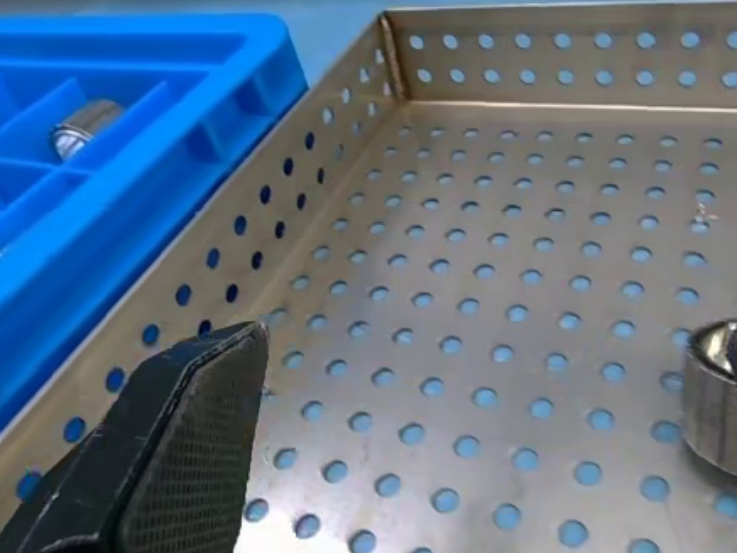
I need the actual distance from the metal roller at (715, 410) to the point at (320, 349), not the on-screen one. In centimetres, please.

about 10.5 centimeters

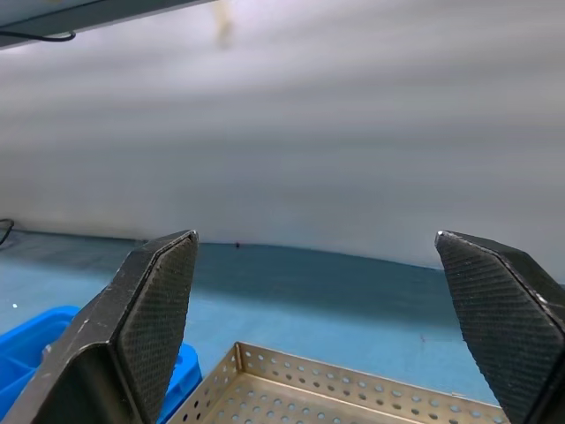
I need the actual distance from the point at (94, 306) to the point at (551, 343), not the on-screen one. In centimetres, please.

about 8.1 centimeters

